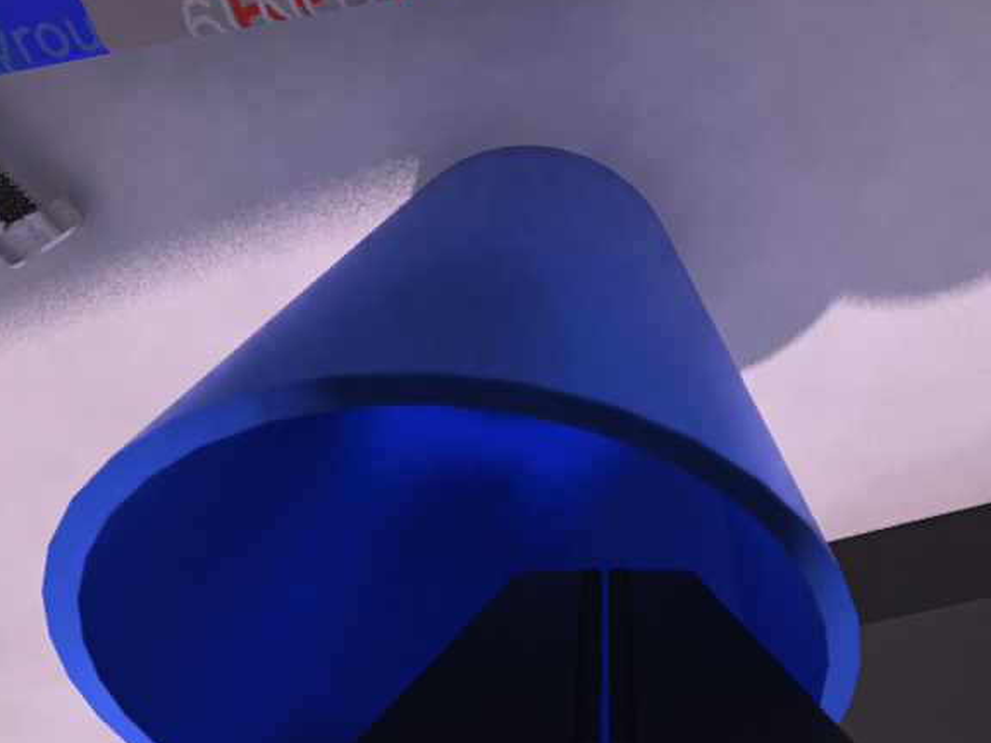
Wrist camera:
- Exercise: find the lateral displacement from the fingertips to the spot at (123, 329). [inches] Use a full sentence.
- Lining my fingers up with the spot at (123, 329) takes a sideways move of 3.9 inches left.
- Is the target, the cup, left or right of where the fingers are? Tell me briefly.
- The cup is positioned to the gripper's left.
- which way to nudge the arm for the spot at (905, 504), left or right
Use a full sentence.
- Compared with the jaws, the spot at (905, 504) is off to the right.
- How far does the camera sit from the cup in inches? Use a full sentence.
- The range from the camera to the cup is 5.2 inches.
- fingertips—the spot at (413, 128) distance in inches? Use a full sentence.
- Distance from the claw tips to the spot at (413, 128) is estimated at 3.4 inches.
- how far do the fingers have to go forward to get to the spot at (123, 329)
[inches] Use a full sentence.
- Along the gripper's pointing direction, the spot at (123, 329) lies ahead of the fingertips by 2.8 inches.
